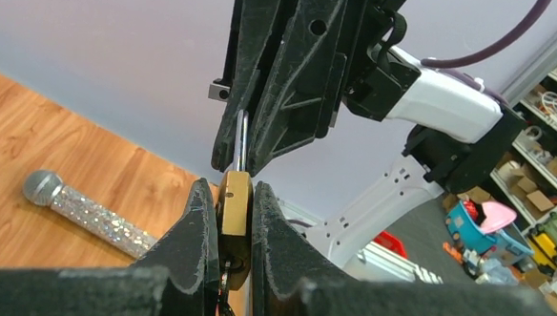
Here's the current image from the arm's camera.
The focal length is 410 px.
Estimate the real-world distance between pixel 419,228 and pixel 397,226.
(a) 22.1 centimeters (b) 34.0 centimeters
(b)
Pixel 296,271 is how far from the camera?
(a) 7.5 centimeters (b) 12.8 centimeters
(a)
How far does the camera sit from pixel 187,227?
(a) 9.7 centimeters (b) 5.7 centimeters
(a)
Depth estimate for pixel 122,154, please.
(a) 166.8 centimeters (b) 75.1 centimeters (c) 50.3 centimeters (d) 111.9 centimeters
(b)
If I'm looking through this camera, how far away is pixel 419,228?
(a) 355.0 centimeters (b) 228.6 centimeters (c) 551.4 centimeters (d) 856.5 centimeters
(a)
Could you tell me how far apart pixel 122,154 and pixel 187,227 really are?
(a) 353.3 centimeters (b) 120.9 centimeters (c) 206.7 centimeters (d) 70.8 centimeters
(d)
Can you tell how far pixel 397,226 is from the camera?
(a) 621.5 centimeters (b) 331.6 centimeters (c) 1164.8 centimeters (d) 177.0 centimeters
(b)
